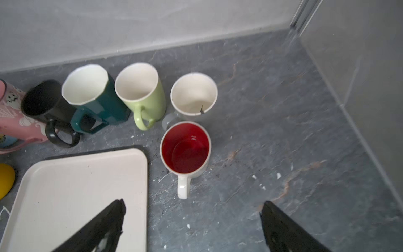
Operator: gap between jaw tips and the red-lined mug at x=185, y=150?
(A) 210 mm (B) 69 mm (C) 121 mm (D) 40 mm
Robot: A
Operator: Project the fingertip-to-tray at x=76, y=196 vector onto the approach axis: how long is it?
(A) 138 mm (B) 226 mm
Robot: A
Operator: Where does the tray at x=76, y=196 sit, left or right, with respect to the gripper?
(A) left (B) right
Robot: A
